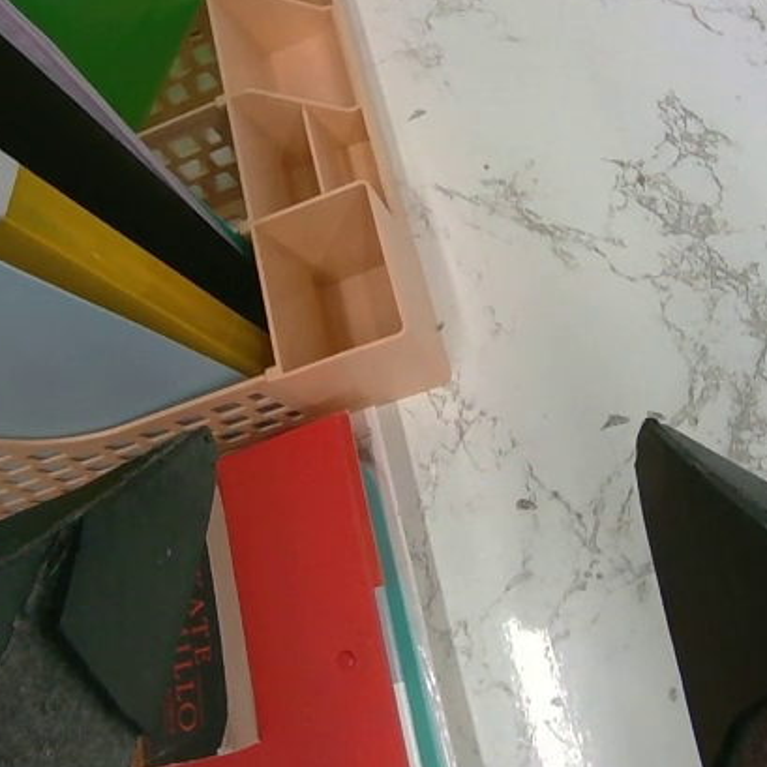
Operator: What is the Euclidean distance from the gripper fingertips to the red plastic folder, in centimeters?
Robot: About 23.0 cm
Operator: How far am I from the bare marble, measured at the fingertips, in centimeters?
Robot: About 33.5 cm
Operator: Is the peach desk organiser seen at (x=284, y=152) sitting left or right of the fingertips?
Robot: Left
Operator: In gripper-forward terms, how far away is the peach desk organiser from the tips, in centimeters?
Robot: About 29.1 cm
